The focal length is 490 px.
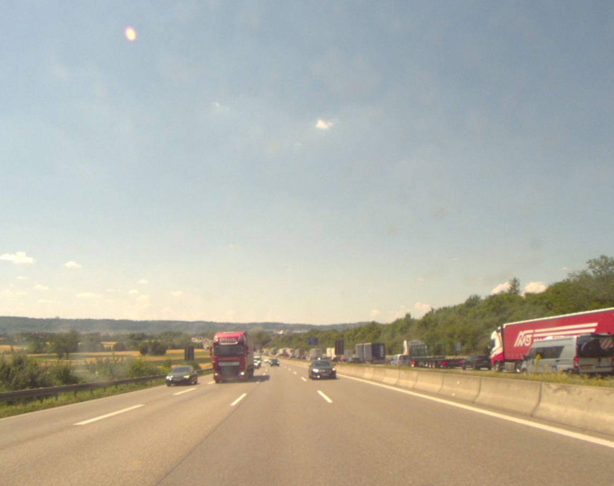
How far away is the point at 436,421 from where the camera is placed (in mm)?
11563

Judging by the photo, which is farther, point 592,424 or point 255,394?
point 255,394

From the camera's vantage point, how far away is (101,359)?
39901mm

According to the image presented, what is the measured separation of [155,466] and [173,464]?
0.29 meters

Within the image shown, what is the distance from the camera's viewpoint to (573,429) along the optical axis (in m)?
9.33

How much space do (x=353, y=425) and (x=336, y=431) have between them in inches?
33.6

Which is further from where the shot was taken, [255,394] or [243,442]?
[255,394]

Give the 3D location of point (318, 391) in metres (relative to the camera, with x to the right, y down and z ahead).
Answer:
(0.51, 7.35, 23.35)

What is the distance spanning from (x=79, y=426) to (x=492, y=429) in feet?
35.5

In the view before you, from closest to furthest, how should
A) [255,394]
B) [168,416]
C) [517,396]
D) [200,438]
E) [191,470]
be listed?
1. [191,470]
2. [200,438]
3. [517,396]
4. [168,416]
5. [255,394]

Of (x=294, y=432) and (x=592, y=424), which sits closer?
(x=592, y=424)

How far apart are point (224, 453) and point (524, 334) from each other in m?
33.3

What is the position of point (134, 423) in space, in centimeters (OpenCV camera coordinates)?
(-506, 514, 1311)

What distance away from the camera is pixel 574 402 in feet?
31.9

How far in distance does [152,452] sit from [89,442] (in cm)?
240

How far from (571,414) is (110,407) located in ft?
53.8

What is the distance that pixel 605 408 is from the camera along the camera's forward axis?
8717mm

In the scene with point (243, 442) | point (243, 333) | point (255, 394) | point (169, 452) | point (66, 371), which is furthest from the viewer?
point (243, 333)

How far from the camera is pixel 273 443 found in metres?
9.06

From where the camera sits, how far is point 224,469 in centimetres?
690

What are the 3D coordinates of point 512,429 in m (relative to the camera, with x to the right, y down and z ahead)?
(4.43, 3.97, 10.02)

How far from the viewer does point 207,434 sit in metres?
10.4

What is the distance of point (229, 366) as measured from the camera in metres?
35.4
